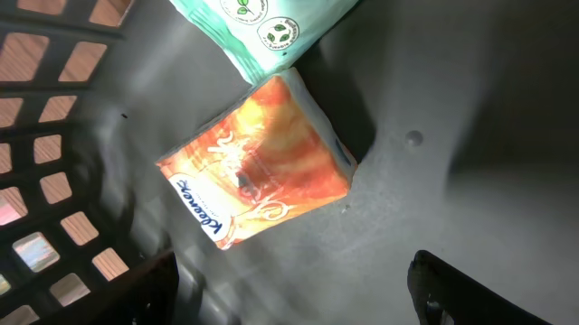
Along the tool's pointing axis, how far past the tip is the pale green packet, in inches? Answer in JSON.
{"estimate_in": 1.4}
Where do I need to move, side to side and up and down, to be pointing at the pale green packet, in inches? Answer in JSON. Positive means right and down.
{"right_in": -0.3, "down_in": -2.7}
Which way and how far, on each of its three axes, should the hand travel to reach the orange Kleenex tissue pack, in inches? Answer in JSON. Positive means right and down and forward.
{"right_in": -0.4, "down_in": -0.9, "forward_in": 1.1}
